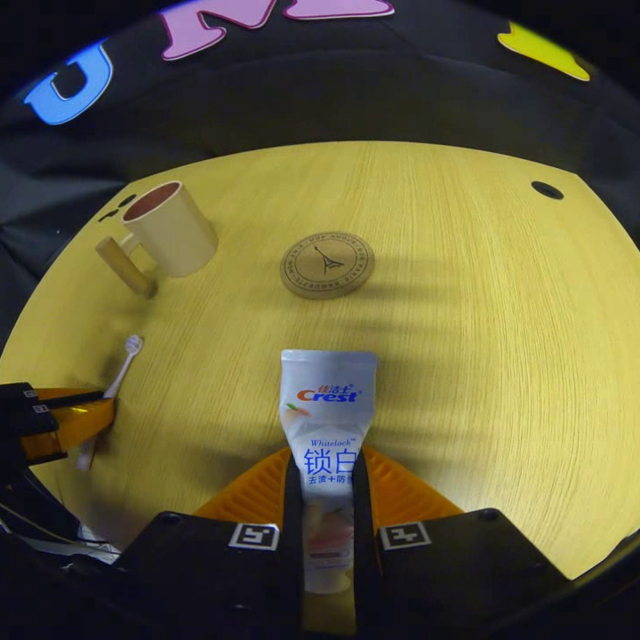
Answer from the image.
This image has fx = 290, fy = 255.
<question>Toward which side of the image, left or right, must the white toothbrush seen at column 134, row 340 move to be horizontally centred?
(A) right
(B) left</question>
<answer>(A)</answer>
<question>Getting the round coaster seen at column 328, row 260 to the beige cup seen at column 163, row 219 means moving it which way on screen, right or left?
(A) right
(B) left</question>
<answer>(B)</answer>
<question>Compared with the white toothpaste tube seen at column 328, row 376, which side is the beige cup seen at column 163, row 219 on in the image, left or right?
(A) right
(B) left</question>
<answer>(B)</answer>
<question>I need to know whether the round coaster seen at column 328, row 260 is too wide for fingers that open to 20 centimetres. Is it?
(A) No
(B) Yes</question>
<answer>(A)</answer>
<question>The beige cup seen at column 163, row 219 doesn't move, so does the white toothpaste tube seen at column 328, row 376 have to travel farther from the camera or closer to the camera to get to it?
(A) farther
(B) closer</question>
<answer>(A)</answer>
